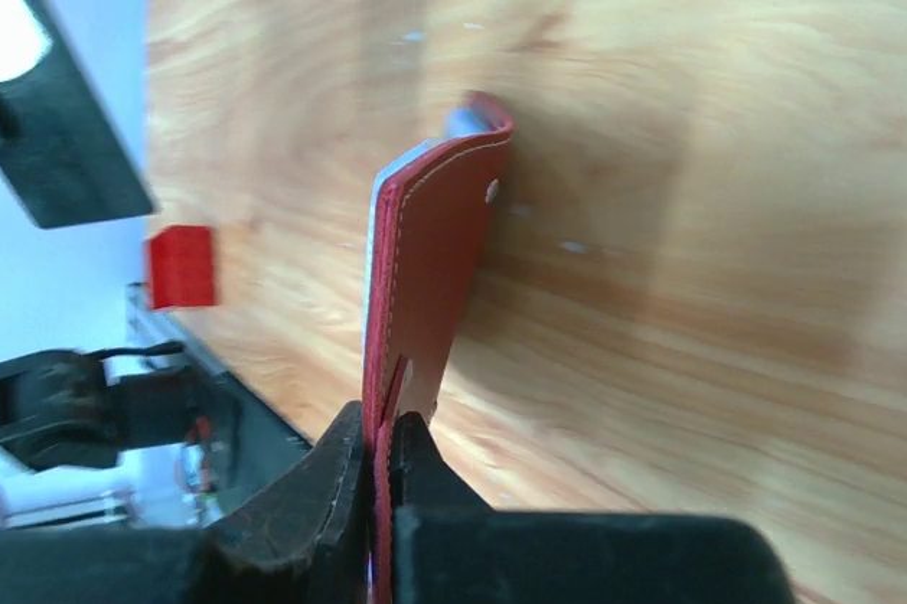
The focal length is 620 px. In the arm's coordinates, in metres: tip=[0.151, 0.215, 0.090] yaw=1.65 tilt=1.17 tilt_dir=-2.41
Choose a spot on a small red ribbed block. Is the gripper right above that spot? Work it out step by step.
Small red ribbed block: at (179, 248)
Spot straight below the gripper: (592, 391)
Error right in the picture: about -0.373 m
Error up in the picture: about 0.076 m
Picture right, in the arm's axes = (cos(yaw), sin(yaw)) = (cos(1.65), sin(1.65)) = (-0.079, 0.997)
Picture up, in the arm's axes = (-sin(yaw), cos(yaw)) = (-0.997, -0.079)
Move = error right * picture right + error up * picture up = -0.373 * (-0.079, 0.997) + 0.076 * (-0.997, -0.079) = (-0.046, -0.378) m
Goal = tip + move = (0.151, 0.215) + (-0.046, -0.378) = (0.105, -0.163) m
Distance to move = sqrt((-0.046)^2 + (-0.378)^2) = 0.381 m
Lined up (within 0.02 m)? 0.381 >= 0.02, so no
